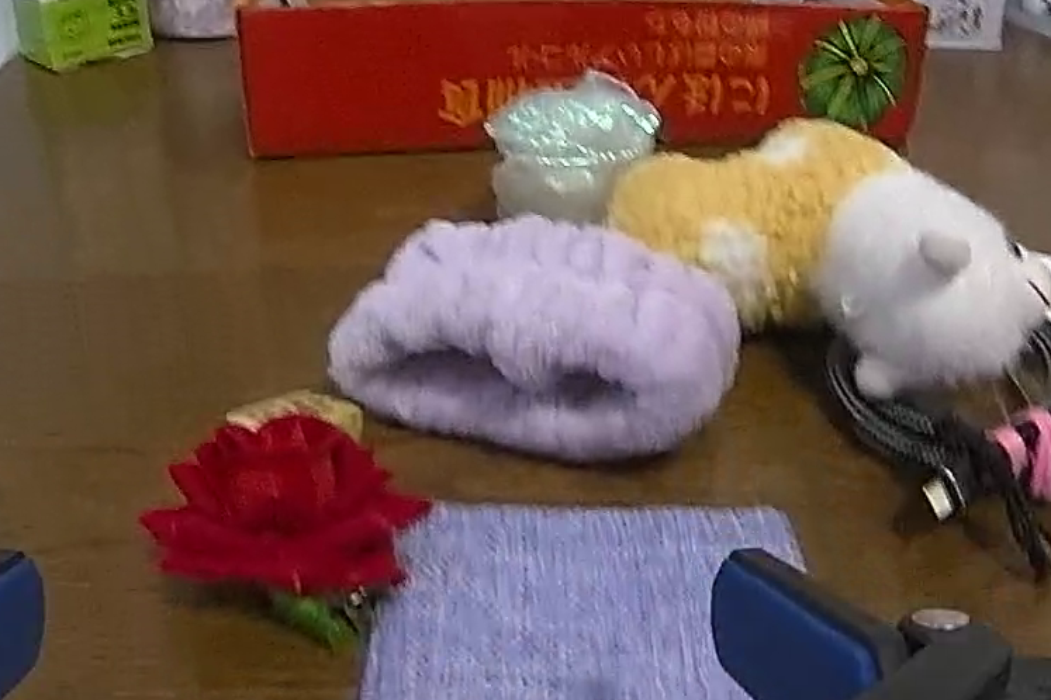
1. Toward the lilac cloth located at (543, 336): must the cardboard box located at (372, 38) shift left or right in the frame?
right
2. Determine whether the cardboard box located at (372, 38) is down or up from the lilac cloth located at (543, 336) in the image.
up
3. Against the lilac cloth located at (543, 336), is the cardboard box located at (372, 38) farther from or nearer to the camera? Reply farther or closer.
farther
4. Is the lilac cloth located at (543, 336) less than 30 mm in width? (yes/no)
no
